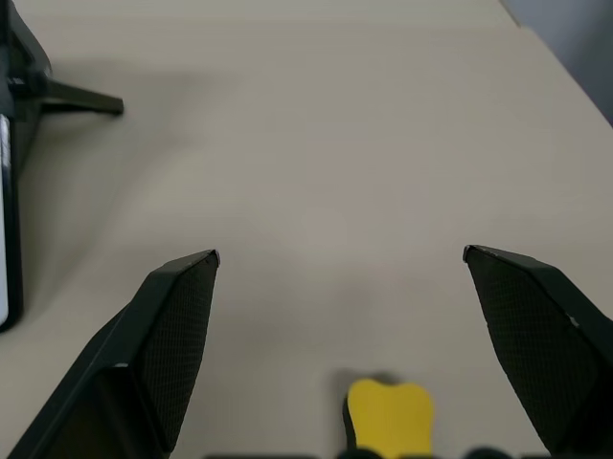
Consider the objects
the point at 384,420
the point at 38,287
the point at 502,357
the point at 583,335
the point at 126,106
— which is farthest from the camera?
the point at 126,106

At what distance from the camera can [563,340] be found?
65 millimetres

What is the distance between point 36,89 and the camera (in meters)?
0.196

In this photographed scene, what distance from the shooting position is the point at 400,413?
0.157 m

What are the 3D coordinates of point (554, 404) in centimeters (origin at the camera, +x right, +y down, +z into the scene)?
(4.6, 3.2, 6.8)

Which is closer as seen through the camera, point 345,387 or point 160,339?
point 160,339

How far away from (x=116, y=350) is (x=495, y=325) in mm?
81

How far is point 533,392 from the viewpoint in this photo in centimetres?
7.4

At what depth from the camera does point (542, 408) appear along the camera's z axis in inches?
2.81

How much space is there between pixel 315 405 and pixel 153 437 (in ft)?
0.386

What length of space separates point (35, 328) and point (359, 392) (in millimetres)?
159

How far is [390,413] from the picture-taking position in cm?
15.7

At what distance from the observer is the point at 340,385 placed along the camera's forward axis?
175mm

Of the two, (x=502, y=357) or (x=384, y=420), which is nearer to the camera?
(x=502, y=357)

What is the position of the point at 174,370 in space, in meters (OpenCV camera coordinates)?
(-0.024, 0.027, 0.071)

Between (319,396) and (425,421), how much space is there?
47mm

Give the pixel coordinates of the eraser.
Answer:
[390,421]

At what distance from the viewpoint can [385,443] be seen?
0.496 ft
